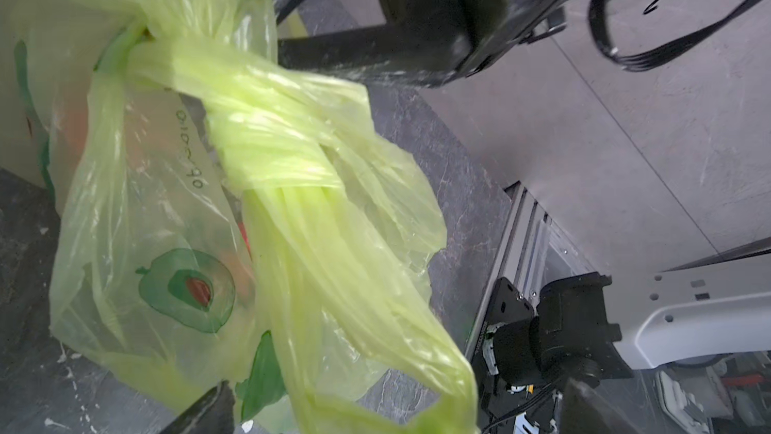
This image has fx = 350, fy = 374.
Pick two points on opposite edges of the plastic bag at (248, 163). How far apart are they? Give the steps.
True size ~ 10.2 cm
Edges: (62, 225), (371, 123)
Size in the image = sqrt((371 - 62)**2 + (225 - 123)**2) = 325 px
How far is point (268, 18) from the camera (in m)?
0.10
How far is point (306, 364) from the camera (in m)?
0.10
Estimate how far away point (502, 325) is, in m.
0.42
